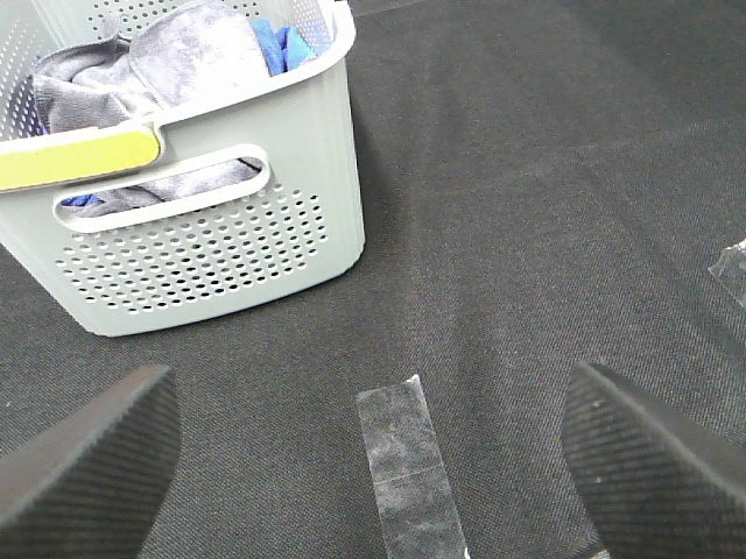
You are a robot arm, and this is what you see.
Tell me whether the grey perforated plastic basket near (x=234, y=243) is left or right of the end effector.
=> left
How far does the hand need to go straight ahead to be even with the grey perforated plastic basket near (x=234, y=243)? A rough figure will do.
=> around 0.26 m
